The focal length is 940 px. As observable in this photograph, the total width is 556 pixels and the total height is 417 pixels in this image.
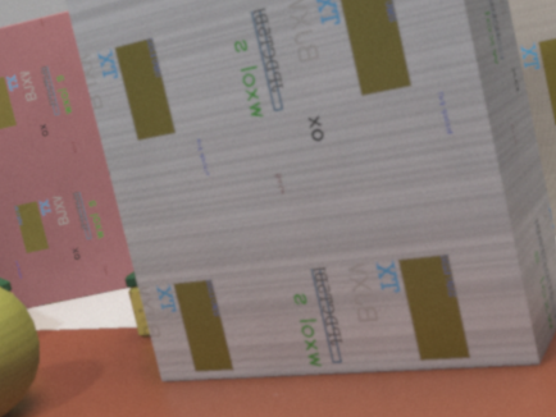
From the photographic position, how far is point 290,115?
1.143 feet

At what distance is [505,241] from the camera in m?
0.324

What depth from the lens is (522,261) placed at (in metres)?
0.328

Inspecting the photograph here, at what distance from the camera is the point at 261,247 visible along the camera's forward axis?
368 mm

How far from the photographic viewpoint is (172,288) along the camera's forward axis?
0.392 metres

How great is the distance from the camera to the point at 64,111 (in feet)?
1.949

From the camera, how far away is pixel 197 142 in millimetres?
369

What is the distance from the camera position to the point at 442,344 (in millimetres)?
344

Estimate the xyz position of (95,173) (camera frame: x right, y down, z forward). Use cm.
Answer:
(-11.7, -2.3, 60.0)

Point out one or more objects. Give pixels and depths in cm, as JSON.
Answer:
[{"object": "box", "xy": [319, 111], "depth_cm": 34.3}]
